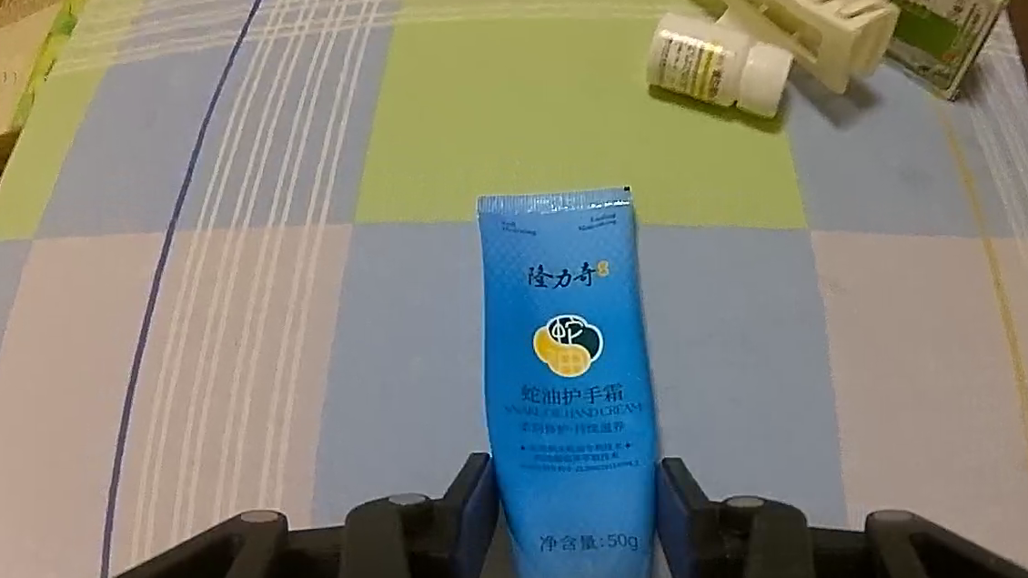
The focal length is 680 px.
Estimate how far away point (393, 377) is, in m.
0.19
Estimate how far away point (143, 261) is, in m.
0.21
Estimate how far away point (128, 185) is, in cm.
22.0
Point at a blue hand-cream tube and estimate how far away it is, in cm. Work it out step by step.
Location: (569, 395)
Endpoints: (489, 430), (654, 419)
Apparent size = √((654 - 489)² + (430 - 419)²) = 165 px
Physical size ≈ 3.9 cm
Depth = focal length × physical size / apparent size = 680 × 3.9 / 165 = 16.1 cm
